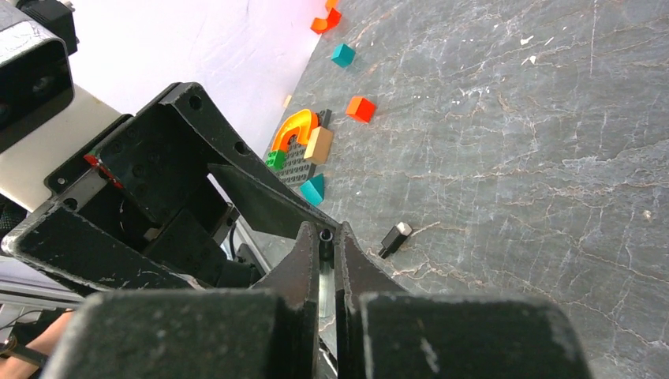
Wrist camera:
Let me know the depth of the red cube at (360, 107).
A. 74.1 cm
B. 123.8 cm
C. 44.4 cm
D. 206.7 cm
C
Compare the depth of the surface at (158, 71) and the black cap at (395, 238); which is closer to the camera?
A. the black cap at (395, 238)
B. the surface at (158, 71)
A
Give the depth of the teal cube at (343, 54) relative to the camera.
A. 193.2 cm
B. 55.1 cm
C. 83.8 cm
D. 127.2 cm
B
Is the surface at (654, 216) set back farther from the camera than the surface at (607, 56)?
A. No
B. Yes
A
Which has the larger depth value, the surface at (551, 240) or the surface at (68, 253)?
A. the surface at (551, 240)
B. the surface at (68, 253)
A
